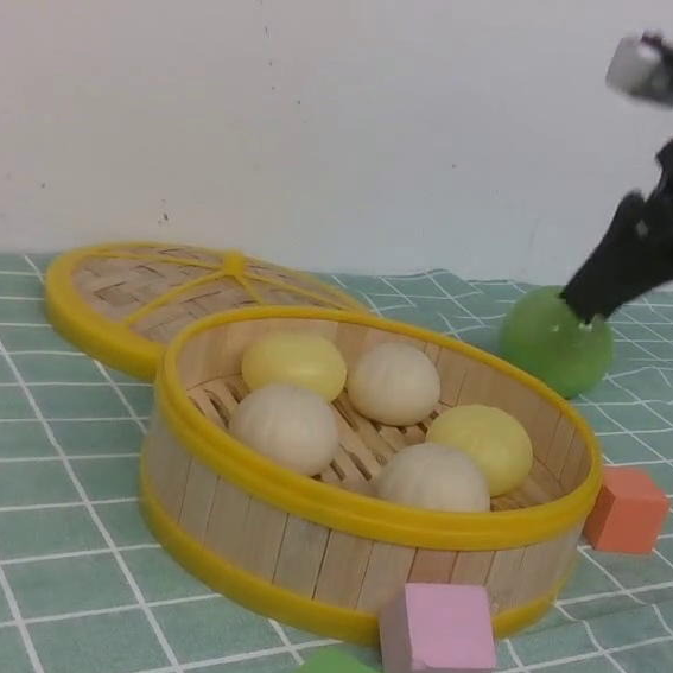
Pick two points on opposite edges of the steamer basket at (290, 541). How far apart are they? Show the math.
Physical span: about 19.3 cm
Edge pixels: (155, 411), (576, 548)
Apparent span = sqrt((576 - 155)^2 + (548 - 411)^2) = 443 px
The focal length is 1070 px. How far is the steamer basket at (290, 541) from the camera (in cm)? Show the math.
Depth = focal length * physical span / apparent span = 1070 * 19.3 / 443 = 46.6 cm
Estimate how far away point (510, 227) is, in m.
0.95
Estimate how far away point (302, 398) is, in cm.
48.8
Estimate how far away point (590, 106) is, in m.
0.92
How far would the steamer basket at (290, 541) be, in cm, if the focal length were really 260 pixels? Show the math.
Depth = focal length * physical span / apparent span = 260 * 19.3 / 443 = 11.3 cm
